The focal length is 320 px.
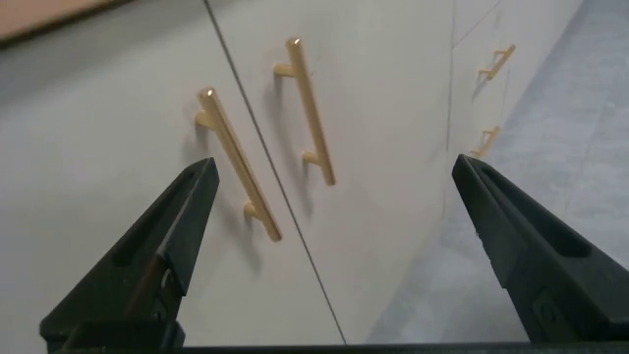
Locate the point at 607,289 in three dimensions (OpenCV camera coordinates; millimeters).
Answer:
(65, 24, 68)

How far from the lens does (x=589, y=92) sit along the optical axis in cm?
123.3

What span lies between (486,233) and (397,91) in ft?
1.227

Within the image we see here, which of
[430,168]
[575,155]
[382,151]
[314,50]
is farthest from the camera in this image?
[575,155]

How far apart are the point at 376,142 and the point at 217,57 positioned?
269 millimetres

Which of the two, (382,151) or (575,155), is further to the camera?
(575,155)

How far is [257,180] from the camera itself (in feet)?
0.972

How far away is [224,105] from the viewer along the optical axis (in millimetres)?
245

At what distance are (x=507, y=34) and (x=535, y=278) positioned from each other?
3.023 ft

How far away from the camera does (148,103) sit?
202 millimetres

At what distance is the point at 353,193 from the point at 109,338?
0.385 meters

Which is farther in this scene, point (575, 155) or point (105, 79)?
point (575, 155)

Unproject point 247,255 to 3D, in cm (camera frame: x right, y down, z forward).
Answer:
(-6.6, 7.4, 31.6)

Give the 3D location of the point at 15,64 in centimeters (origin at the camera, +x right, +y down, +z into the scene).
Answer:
(-14.3, -5.6, 15.0)

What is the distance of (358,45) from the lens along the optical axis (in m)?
0.346

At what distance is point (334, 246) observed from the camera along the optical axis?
0.440 metres

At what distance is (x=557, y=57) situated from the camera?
4.791 feet

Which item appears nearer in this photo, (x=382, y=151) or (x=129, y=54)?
(x=129, y=54)

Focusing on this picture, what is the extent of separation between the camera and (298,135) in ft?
1.042

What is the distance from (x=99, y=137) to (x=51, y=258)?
78 mm

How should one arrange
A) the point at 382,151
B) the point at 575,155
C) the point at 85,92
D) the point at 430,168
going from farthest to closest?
the point at 575,155 → the point at 430,168 → the point at 382,151 → the point at 85,92

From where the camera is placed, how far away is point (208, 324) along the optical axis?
303 millimetres
